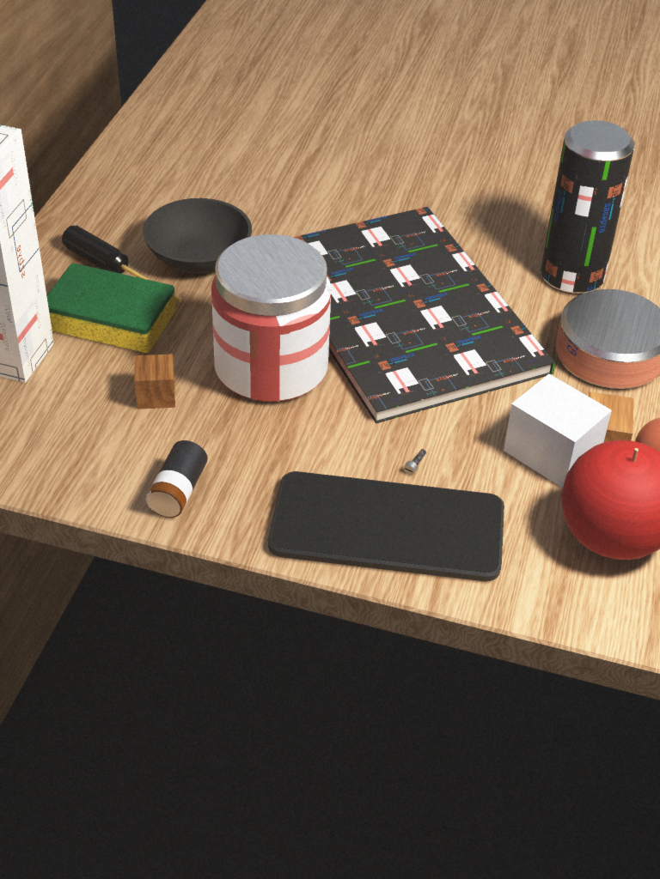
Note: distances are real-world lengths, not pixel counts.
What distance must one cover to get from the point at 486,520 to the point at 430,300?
0.755ft

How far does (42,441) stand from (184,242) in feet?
0.816

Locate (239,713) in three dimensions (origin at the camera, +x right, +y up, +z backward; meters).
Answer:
(-0.129, -0.391, -1.875)

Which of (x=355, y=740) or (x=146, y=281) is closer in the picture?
(x=146, y=281)

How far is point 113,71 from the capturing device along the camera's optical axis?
5.660 feet

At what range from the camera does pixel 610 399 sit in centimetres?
95.5

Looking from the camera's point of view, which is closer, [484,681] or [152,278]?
[152,278]

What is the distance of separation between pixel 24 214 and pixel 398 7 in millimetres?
660

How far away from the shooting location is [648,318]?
100.1 centimetres

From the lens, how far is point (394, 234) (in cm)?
110.5

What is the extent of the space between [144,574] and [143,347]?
1096 millimetres

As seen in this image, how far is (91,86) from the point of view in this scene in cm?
166.8

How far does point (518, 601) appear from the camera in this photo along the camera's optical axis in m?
0.847

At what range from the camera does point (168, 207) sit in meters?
1.097

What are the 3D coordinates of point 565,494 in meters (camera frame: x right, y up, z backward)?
(0.153, -0.035, -0.856)

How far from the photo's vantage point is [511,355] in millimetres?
999

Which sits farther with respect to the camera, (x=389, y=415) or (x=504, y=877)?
(x=504, y=877)

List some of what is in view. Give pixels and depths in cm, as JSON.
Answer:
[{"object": "phone", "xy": [388, 526], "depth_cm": 87.8}, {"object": "jar", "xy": [271, 318], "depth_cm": 91.5}]
